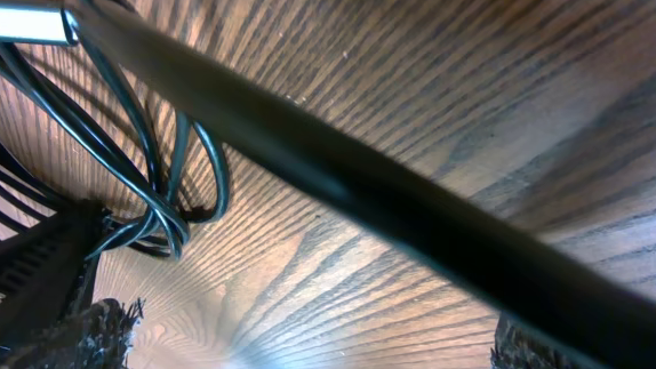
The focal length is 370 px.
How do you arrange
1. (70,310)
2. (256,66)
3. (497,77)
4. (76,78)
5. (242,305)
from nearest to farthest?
1. (497,77)
2. (256,66)
3. (76,78)
4. (70,310)
5. (242,305)

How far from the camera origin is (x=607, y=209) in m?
0.081

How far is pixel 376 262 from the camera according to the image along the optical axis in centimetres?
13.3

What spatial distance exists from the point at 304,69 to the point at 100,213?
17.1cm

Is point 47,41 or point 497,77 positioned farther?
point 47,41

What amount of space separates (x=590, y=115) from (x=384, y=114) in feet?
0.129

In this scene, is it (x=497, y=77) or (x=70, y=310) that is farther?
(x=70, y=310)

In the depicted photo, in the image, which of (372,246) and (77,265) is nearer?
(372,246)

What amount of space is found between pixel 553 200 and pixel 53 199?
266mm

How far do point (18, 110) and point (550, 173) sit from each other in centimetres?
20.6

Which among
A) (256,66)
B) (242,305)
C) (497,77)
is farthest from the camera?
(242,305)

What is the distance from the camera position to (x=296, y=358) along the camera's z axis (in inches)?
10.90

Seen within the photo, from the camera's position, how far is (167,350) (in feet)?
1.909

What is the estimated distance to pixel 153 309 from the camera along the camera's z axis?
14.67 inches

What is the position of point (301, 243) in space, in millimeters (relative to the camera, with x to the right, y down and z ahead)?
(-11, 23, 147)

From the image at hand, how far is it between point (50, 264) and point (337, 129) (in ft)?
0.537

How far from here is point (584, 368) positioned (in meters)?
0.063

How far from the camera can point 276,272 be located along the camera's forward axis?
0.578ft

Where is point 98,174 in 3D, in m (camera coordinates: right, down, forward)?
(-0.113, -0.005, 0.179)

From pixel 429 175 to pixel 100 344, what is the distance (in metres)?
0.082

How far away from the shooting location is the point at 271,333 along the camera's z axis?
256 mm

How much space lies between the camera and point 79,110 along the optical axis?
137 mm

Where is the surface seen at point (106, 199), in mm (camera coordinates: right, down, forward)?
(-121, 8, 199)
